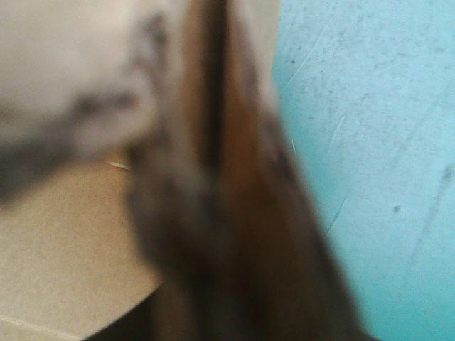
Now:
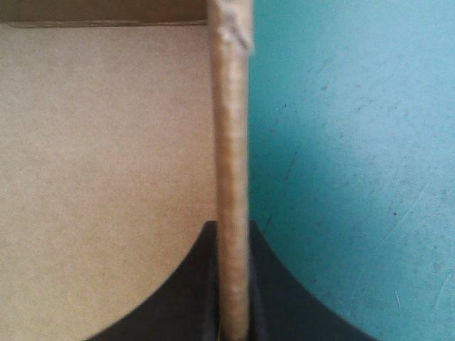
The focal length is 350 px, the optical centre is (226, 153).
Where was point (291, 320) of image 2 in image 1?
on the gripper
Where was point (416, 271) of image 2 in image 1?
[312, 118]
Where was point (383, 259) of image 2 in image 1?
[281, 110]
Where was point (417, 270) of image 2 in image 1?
[313, 116]
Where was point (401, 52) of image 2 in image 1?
out of view
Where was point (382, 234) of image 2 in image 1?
[281, 84]
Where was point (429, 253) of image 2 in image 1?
[324, 98]
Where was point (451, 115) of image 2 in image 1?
out of view
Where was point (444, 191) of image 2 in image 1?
[342, 32]
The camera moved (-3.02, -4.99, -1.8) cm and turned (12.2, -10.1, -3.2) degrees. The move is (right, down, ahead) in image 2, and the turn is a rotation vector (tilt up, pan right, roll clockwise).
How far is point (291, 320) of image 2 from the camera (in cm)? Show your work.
Match in image 1: it moves with the camera, so can't triangulate
Estimated depth ≈ 6.6 cm
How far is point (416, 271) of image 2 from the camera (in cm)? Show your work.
Match in image 1: (312, 118)
Lens distortion: small
With the camera's turn undone = (312, 118) rotated by (-12.2, 10.1, 3.2) degrees = (382, 200)
Disparity in y = 200 − 271 = -71 px
Pixels from centre = 200 − 153 = 47 px
Depth = (focal length × move down − pixels from centre × move ahead) ÷ disparity = (350 × (-4.99) − 47 × (-1.8)) ÷ (-71) = (-1746.5 − (-84.6)) ÷ (-71) = -1661.9 ÷ (-71) = 23.4 cm
